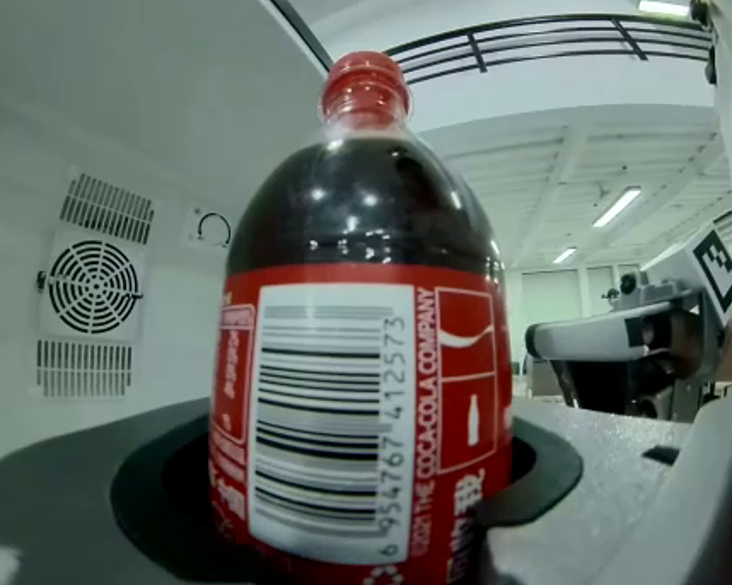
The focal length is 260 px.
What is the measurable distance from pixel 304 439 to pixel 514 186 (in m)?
3.10

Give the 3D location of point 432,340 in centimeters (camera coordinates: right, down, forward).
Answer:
(1.9, 1.4, 7.4)

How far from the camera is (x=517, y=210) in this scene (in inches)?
116.17

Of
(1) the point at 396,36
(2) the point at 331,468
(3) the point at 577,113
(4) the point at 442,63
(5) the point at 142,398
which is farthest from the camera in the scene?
(1) the point at 396,36

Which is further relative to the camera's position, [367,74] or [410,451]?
[367,74]

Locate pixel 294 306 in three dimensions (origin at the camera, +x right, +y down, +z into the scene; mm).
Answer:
(-21, 4, 75)

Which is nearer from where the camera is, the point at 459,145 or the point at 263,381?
the point at 263,381

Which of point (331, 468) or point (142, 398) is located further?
point (142, 398)

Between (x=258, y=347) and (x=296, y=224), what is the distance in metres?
0.04

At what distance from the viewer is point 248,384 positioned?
0.07m

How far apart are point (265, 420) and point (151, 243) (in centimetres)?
25.7

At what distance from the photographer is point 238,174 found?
0.23 metres

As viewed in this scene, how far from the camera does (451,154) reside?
1971mm

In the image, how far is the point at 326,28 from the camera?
2325mm

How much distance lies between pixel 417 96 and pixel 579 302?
5203 millimetres

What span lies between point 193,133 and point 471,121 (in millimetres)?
2017

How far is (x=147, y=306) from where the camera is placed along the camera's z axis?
0.708ft

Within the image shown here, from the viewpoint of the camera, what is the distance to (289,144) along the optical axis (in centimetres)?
20.0

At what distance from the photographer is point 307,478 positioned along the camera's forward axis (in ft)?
0.22

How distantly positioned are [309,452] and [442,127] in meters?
2.13

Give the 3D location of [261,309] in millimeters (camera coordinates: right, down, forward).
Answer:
(-33, 6, 78)

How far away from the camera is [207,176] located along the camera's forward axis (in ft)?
0.77

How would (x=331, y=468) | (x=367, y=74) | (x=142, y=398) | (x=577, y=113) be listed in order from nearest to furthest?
(x=331, y=468) < (x=367, y=74) < (x=142, y=398) < (x=577, y=113)
